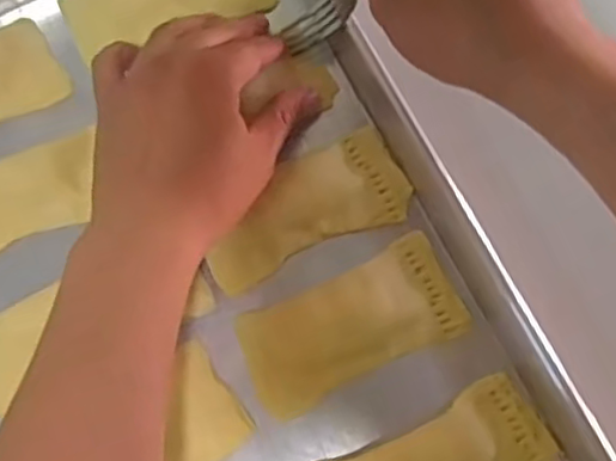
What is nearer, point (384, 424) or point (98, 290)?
point (98, 290)

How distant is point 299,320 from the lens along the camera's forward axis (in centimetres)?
38.1

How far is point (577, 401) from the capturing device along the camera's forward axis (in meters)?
0.36

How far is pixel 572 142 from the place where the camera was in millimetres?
279

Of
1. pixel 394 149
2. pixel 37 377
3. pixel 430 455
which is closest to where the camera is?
pixel 37 377

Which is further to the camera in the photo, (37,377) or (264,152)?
(264,152)

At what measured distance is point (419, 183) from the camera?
0.40 meters

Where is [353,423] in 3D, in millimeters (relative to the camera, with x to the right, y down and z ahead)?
(23, 96, 377)

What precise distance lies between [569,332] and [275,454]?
16.7 centimetres

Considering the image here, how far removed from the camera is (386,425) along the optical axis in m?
0.38

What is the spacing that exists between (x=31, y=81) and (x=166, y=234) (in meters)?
0.17

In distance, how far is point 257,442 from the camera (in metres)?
0.38

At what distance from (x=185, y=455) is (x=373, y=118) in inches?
7.91

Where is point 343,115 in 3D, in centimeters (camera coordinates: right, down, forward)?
(2.0, -6.5, 42.1)

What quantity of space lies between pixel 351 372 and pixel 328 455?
0.137ft

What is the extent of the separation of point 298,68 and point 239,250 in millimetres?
108

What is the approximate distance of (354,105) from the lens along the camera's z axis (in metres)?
0.42

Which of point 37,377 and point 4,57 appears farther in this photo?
point 4,57

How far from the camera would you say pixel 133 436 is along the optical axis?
278mm

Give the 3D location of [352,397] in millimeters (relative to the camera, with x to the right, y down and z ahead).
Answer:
(22, 83, 380)

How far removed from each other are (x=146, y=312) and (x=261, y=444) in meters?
0.11

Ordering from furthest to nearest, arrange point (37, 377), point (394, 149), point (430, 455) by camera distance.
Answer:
point (394, 149) → point (430, 455) → point (37, 377)

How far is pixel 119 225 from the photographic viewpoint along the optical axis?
32.1cm
